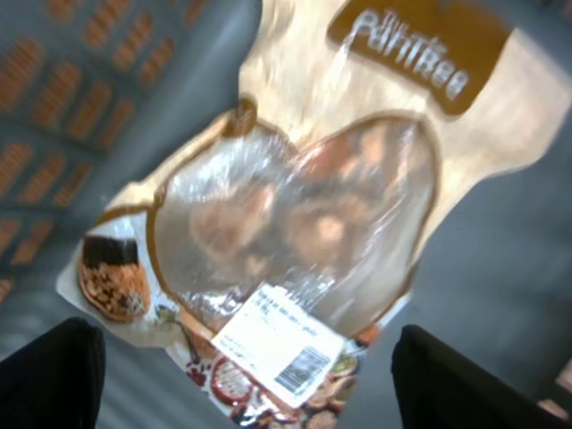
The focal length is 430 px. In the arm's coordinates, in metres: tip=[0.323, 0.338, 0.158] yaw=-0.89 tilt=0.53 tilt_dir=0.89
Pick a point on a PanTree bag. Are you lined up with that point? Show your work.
PanTree bag: pixel (241, 265)
Spot straight below the gripper: (269, 281)
Error right in the picture ≈ -0.013 m
Error up in the picture ≈ 0.006 m
Picture right, in the arm's axes = (cos(yaw), sin(yaw)) = (cos(-0.89), sin(-0.89)) = (0.629, -0.777)
Picture up, in the arm's axes = (-sin(yaw), cos(yaw)) = (0.777, 0.629)
Move = error right · picture right + error up · picture up = -0.013 · (0.629, -0.777) + 0.006 · (0.777, 0.629) = (-0.004, 0.014) m
Target = tip + move = (0.323, 0.338) + (-0.004, 0.014) = (0.319, 0.352) m
Distance to move = √((-0.004)² + 0.014²) = 0.015 m
Lined up (within 0.02 m)? 0.015 < 0.02, so yes
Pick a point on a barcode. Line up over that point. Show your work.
Barcode: pixel (301, 374)
Spot straight below the gripper: (269, 281)
Error right in the picture ≈ 0.014 m
Error up in the picture ≈ -0.041 m
Picture right, in the arm's axes = (cos(yaw), sin(yaw)) = (cos(-0.89), sin(-0.89)) = (0.629, -0.777)
Picture up, in the arm's axes = (-sin(yaw), cos(yaw)) = (0.777, 0.629)
Move = error right · picture right + error up · picture up = 0.014 · (0.629, -0.777) + (-0.041) · (0.777, 0.629) = (-0.023, -0.037) m
Target = tip + move = (0.323, 0.338) + (-0.023, -0.037) = (0.300, 0.301) m
Distance to move = √((-0.023)² + (-0.037)²) = 0.044 m
Lined up before moving (within 0.02 m)? 0.044 ≥ 0.02, so no
